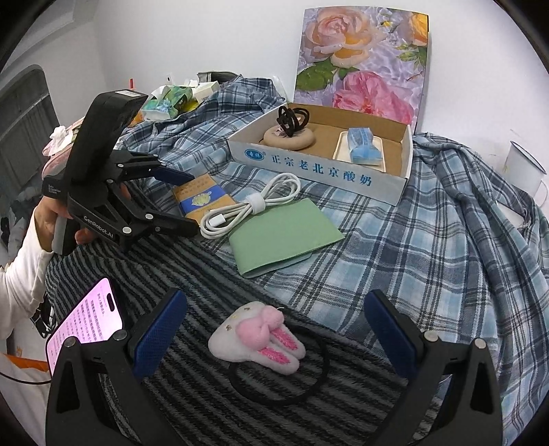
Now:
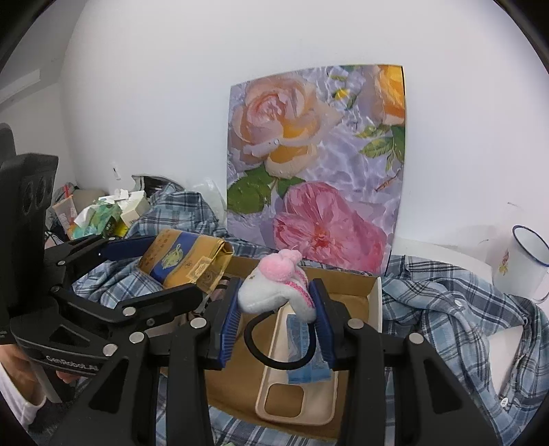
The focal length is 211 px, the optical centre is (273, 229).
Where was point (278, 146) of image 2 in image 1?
[341, 48]
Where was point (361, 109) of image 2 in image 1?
[399, 34]
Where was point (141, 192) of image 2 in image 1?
[209, 82]
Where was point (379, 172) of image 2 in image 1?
[409, 70]
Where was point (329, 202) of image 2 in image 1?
[375, 84]
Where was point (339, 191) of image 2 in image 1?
[382, 78]
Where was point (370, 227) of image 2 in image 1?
[403, 103]
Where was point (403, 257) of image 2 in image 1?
[426, 133]
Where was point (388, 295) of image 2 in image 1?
[415, 143]
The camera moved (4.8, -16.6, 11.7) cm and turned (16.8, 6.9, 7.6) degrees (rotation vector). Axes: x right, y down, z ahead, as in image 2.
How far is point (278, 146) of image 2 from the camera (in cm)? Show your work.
Same point in image 1: (341, 48)
Lens distortion: too large to triangulate
Estimated depth ≈ 30.8 cm
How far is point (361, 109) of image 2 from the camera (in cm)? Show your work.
Same point in image 1: (399, 34)
Lens distortion: too large to triangulate
Estimated depth ≈ 22.6 cm
